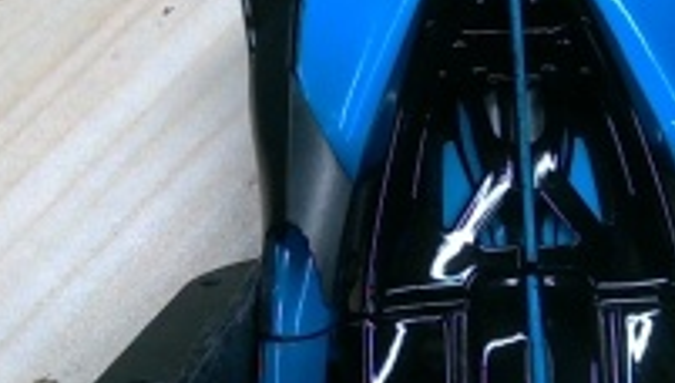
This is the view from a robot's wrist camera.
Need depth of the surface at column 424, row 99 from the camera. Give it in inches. 3.3 inches
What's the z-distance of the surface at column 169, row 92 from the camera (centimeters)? 13.2 centimeters
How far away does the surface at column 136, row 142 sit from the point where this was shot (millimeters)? 130 millimeters
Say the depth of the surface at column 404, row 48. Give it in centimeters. 8.4 centimeters
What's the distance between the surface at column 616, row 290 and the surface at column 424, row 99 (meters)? 0.030 meters
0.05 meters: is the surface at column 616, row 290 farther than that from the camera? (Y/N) Y
